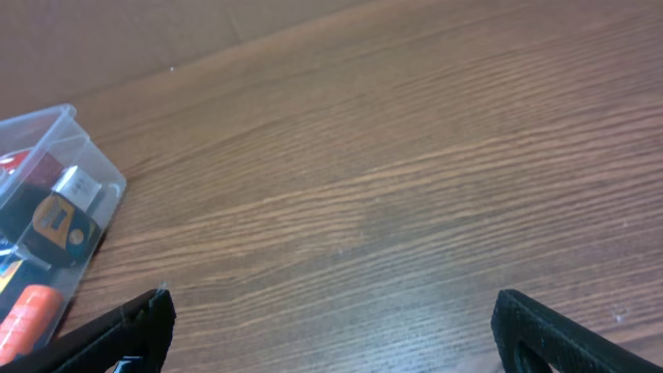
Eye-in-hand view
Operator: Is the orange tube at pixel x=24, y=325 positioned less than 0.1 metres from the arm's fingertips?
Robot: No
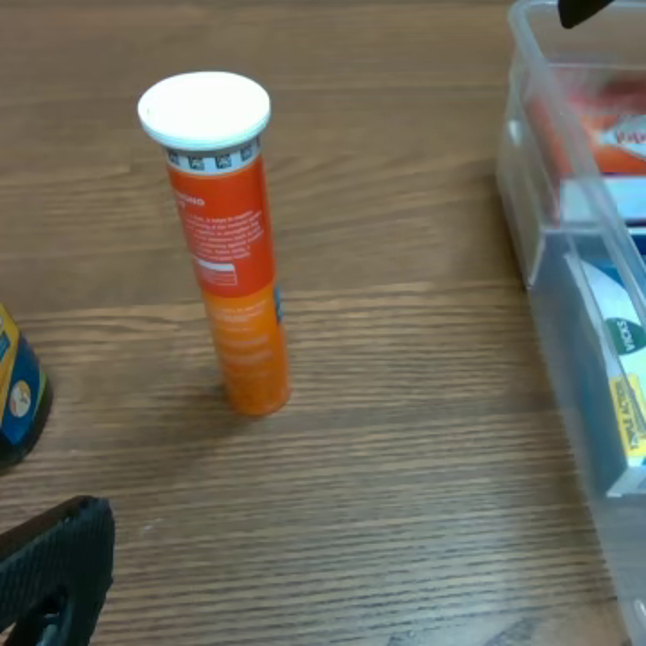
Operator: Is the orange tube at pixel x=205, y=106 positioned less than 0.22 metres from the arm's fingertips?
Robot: Yes
